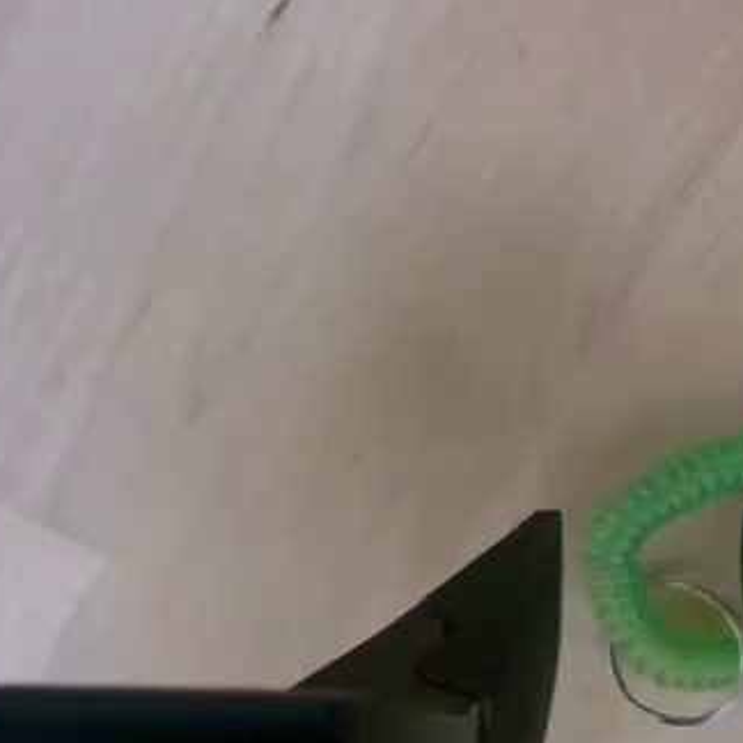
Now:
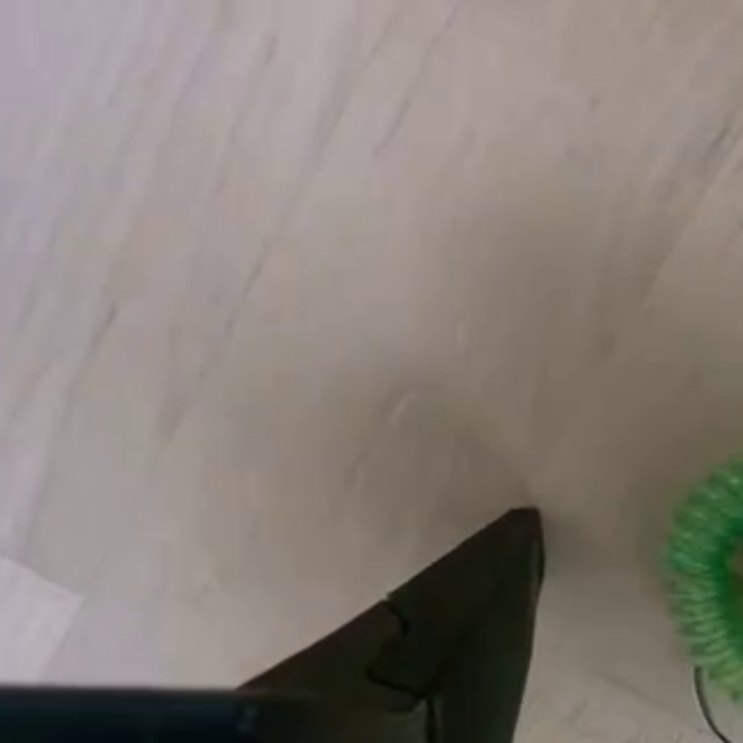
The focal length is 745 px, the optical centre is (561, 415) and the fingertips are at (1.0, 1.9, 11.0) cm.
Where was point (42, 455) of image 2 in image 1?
[70, 437]
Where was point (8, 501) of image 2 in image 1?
[35, 471]
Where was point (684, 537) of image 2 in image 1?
[601, 536]
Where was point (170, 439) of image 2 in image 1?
[192, 424]
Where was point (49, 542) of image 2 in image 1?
[73, 511]
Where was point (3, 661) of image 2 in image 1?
[25, 612]
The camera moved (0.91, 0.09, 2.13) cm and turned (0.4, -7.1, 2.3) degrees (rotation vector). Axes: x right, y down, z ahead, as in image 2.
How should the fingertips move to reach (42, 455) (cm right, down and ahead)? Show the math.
Same point in image 1: (70, 437)
Lens distortion: small
Corrected for the turn = (70, 437) rotated by (-0.4, 7.1, -2.3) degrees = (194, 457)
Parallax in x = 194 - 42 = 152 px
Pixels from centre = 194 - 561 = -367 px
Depth = (focal length * move right - pixels from centre * move ahead) / parallax = (745 * 0.91 - (-367) * 2.13) / 152 = (677.95 - (-781.71)) / 152 = 1459.66 / 152 = 9.6 cm
Right of the camera = (x - centre x) * depth / focal length = (42 - 561) * 9.6 / 745 = -6.7 cm
Down from the camera = (y - centre y) * depth / focal length = (455 - 415) * 9.6 / 745 = 0.5 cm
Offset = (right, down, depth) - fingertips = (-6.7, 0.5, 9.6) - (1.0, 1.9, 11.0) = (-7.7, -1.4, -1.4) cm
Would closing now pinch that exact spot? no
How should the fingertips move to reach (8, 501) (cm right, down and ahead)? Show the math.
Same point in image 1: (35, 471)
Lens distortion: small
Corrected for the turn = (35, 471) rotated by (-0.4, 7.1, -2.3) degrees = (165, 490)
Parallax in x = 165 - 8 = 157 px
Pixels from centre = 165 - 561 = -396 px
Depth = (focal length * move right - pixels from centre * move ahead) / parallax = (745 * 0.91 - (-396) * 2.13) / 157 = (677.95 - (-843.48)) / 157 = 1521.43 / 157 = 9.7 cm
Right of the camera = (x - centre x) * depth / focal length = (8 - 561) * 9.7 / 745 = -7.2 cm
Down from the camera = (y - centre y) * depth / focal length = (501 - 415) * 9.7 / 745 = 1.1 cm
Offset = (right, down, depth) - fingertips = (-7.2, 1.1, 9.7) - (1.0, 1.9, 11.0) = (-8.2, -0.8, -1.3) cm
Would closing now pinch that exact spot? no
